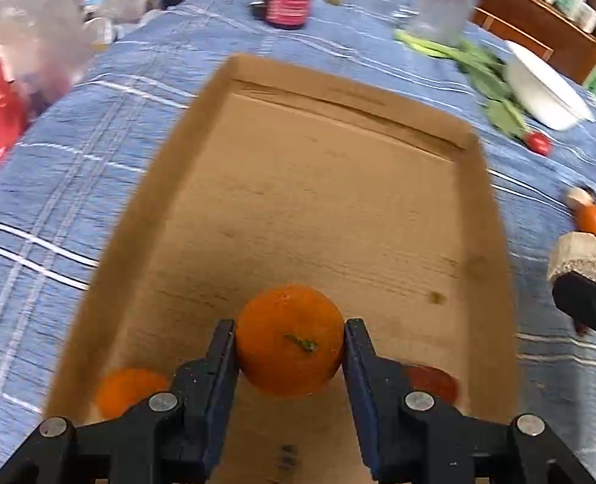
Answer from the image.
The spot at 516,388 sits 158 mm from the camera.
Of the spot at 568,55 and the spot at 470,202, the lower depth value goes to the spot at 470,202.
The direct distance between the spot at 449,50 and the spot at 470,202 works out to 263 mm.
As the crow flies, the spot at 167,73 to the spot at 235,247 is 171 mm.
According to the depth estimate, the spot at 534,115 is 383 mm from the camera.
